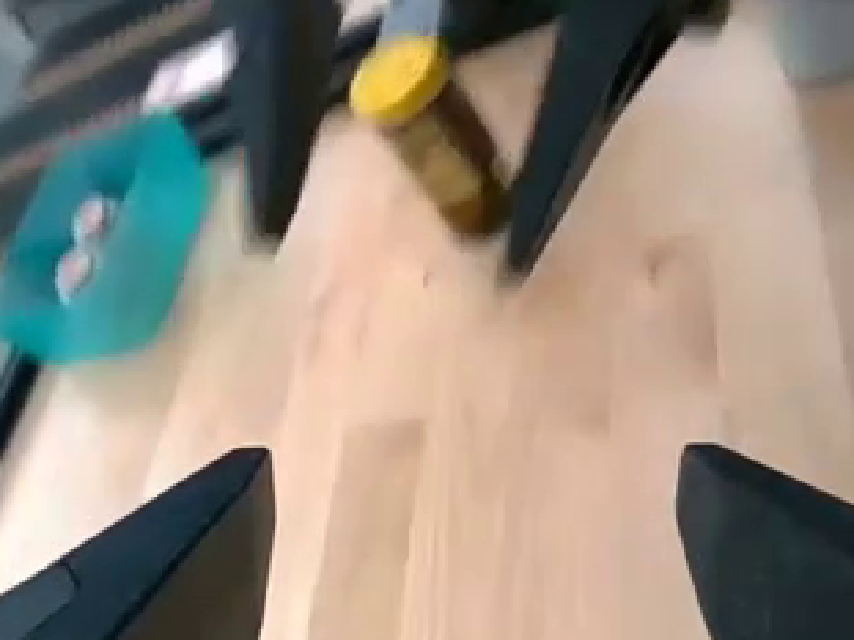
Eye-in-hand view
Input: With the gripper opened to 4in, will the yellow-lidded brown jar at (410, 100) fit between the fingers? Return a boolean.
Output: true
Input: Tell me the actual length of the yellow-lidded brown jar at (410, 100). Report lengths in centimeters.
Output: Around 10.9cm, longest side.
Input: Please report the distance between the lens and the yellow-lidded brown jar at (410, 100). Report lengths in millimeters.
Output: About 418mm.
